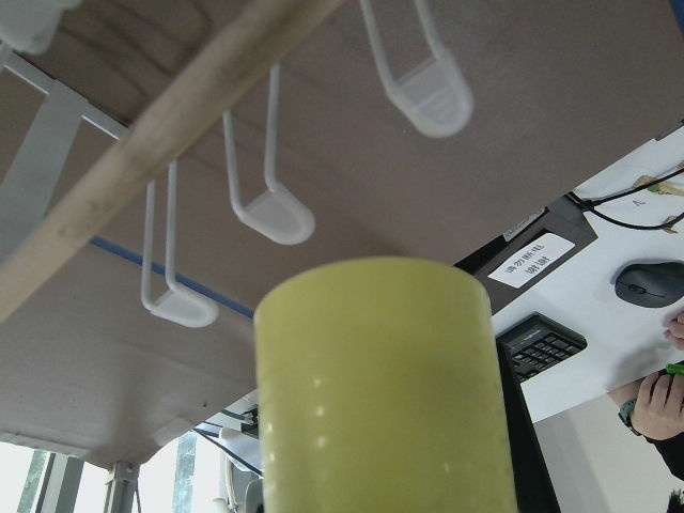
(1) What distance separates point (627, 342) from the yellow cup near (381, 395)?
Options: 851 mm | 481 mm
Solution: 851 mm
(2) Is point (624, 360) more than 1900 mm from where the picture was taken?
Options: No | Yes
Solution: No
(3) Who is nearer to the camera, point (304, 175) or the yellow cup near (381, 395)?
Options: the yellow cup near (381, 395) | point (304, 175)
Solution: the yellow cup near (381, 395)
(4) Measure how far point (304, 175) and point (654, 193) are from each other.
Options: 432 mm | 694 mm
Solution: 432 mm
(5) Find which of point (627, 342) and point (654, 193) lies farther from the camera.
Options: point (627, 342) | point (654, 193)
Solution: point (627, 342)
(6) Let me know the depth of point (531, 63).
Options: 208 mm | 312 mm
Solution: 312 mm
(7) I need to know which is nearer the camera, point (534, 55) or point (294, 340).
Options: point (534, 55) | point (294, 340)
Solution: point (294, 340)
